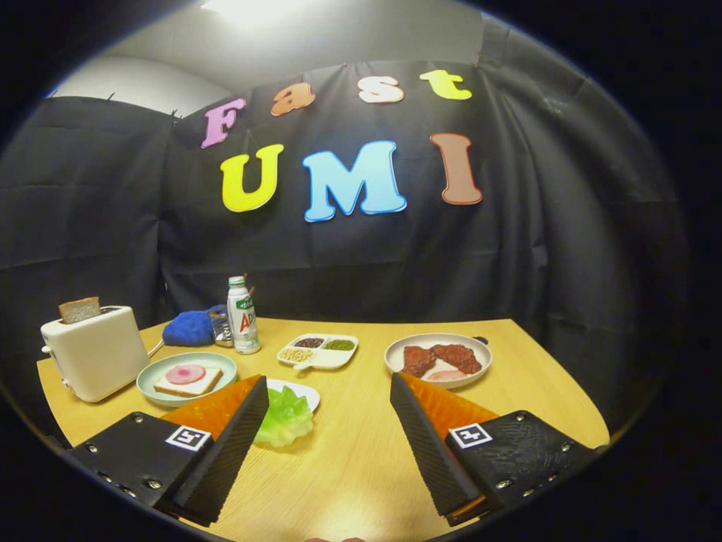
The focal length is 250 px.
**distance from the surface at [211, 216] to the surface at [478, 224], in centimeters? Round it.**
89 cm

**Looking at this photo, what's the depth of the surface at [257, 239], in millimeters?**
736 mm

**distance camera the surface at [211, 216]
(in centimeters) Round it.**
77 cm

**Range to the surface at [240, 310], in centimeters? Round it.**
43 cm

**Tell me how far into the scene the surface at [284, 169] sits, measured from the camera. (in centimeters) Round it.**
71 cm

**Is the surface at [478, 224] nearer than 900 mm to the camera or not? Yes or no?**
yes

